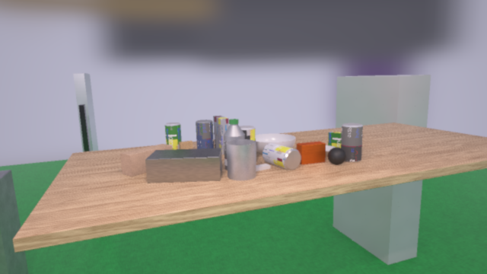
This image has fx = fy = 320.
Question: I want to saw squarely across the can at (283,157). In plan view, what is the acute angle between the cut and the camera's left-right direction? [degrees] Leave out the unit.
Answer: 32

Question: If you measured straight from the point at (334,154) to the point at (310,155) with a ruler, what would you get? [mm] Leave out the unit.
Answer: 77

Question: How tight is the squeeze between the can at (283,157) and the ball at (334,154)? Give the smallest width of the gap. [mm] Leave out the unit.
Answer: 95

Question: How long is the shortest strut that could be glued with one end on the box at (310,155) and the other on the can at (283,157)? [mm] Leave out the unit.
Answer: 27

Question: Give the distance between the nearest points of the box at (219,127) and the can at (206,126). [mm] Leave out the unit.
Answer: 9

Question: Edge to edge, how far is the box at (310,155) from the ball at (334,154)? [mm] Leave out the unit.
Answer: 15

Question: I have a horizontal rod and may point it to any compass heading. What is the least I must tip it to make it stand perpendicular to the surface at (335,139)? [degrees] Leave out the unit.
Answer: 0

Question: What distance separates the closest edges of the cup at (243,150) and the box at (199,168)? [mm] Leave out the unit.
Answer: 18

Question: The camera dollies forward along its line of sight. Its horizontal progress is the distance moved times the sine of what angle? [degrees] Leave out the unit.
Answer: 79

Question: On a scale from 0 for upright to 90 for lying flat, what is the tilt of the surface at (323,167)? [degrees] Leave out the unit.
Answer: 90

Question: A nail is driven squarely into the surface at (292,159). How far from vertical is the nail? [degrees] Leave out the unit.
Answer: 90

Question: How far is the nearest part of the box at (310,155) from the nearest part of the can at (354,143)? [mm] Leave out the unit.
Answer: 58

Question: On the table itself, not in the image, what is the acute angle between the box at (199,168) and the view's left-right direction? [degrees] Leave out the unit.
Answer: 1

